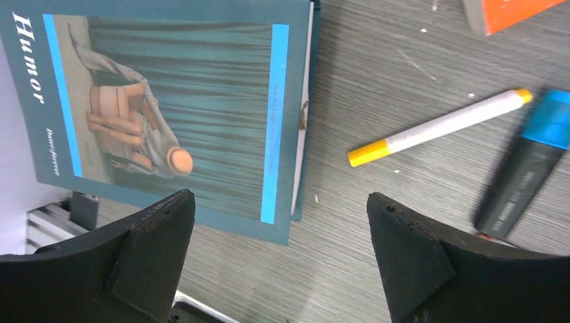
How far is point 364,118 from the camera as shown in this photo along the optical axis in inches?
8.74

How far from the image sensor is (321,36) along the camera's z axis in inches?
8.43

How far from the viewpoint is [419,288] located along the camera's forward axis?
9.2 centimetres

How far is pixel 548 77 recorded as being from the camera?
18.4 cm

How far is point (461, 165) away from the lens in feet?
0.695

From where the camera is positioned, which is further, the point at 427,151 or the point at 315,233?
the point at 315,233

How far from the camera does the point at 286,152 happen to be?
204mm

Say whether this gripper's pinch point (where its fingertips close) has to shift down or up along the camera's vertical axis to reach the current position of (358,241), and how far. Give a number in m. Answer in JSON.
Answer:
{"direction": "down", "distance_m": 0.049}

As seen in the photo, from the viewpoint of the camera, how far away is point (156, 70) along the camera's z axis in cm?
21.4

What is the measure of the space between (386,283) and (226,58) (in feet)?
0.540

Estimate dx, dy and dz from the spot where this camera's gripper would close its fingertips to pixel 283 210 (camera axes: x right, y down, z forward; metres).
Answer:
(0.002, 0.017, 0.067)

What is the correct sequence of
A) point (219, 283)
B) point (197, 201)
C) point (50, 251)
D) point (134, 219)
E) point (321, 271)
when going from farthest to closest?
point (219, 283), point (321, 271), point (197, 201), point (134, 219), point (50, 251)

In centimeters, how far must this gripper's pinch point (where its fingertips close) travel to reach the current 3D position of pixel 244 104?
8.3

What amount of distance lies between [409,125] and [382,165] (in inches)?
1.41

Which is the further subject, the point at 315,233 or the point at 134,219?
the point at 315,233

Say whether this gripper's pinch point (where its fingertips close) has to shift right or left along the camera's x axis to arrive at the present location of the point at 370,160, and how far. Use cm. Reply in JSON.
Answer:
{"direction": "right", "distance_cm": 6.8}

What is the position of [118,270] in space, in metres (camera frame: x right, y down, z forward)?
(-0.046, 0.030, 0.080)

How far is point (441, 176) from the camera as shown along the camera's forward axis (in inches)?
8.58

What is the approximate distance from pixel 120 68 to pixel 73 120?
0.077 meters

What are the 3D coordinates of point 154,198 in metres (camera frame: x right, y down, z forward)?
(-0.113, 0.030, 0.252)

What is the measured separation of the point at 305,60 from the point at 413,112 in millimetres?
90

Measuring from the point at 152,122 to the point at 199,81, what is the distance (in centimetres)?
5.6

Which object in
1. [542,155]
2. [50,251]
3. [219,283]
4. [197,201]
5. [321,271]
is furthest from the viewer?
[219,283]

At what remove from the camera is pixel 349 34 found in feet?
0.686

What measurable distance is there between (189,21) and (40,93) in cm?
17.1

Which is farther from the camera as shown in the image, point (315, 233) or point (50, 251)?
point (315, 233)

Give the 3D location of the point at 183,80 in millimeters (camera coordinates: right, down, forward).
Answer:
(-73, -60, 210)
